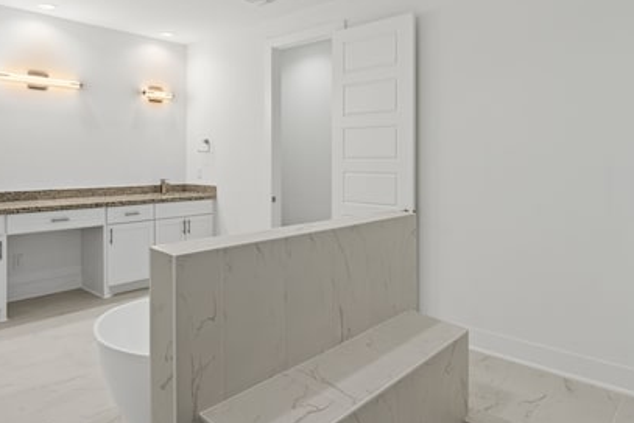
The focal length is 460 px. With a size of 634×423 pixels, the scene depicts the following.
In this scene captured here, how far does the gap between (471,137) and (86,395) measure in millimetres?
2837

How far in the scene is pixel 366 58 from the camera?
3.50m

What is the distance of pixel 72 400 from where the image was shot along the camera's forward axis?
238 centimetres

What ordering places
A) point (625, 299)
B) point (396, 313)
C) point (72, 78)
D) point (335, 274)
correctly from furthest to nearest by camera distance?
point (72, 78)
point (625, 299)
point (396, 313)
point (335, 274)

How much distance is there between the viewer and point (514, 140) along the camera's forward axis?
3056 mm

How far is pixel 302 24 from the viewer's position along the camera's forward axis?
13.0 feet

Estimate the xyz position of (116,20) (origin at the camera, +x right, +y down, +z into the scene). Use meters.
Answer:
(-1.93, -1.83, 4.05)

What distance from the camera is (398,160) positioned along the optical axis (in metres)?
3.42

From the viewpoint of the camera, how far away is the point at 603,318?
287cm

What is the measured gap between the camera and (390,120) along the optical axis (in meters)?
3.43

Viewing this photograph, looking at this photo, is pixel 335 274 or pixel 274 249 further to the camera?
pixel 335 274

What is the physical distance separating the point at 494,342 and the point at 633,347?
0.72m

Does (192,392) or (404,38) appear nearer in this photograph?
(192,392)

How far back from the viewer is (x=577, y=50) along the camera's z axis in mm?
2791

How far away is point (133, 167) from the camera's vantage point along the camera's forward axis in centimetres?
466

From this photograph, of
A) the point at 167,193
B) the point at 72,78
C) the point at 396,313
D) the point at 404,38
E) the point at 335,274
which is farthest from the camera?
the point at 167,193

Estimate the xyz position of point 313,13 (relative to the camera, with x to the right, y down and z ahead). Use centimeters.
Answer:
(-4, -173, 389)

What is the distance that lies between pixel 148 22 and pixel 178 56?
2.80 ft

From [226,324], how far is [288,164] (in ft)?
16.2

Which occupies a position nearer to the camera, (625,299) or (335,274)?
(335,274)

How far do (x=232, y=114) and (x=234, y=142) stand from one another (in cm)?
29

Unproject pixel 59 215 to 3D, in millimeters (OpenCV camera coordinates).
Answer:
(-2151, 35, 3589)

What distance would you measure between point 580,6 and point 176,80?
12.6 ft
